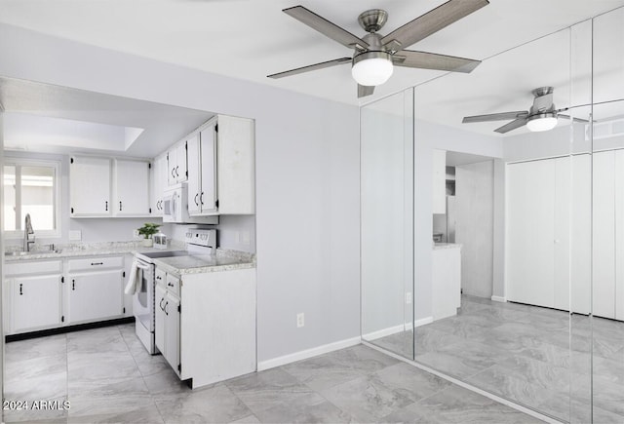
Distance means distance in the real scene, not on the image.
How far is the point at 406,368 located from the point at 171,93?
2864 mm

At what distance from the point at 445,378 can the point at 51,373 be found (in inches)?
125

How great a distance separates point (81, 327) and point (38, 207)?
161 cm

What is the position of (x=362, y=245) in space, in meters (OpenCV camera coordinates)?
(0.51, 0.33, 3.57)

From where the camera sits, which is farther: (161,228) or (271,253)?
(161,228)

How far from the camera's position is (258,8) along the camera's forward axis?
190 cm

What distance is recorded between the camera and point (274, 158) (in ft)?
9.98

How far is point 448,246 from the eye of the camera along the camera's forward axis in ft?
9.05

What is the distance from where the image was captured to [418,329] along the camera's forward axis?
3064 millimetres

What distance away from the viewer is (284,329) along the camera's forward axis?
3.07m

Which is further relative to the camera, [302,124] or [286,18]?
[302,124]

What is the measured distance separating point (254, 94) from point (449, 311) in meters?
2.37

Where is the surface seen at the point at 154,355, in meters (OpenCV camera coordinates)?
(-1.45, 1.32, 3.26)

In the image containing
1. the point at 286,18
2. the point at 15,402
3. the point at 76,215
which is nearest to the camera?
the point at 286,18

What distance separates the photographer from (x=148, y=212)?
4.83m

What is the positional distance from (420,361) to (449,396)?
503 mm

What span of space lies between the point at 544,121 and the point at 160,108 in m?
2.60

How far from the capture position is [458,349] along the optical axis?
2713 mm

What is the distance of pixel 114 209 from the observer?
4598mm

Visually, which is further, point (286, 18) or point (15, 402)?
point (15, 402)

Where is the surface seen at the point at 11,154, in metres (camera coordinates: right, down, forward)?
(-3.60, -0.69, 4.24)

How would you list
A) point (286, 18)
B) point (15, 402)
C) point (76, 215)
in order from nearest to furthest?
point (286, 18) < point (15, 402) < point (76, 215)

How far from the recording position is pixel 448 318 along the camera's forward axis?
2.80 metres
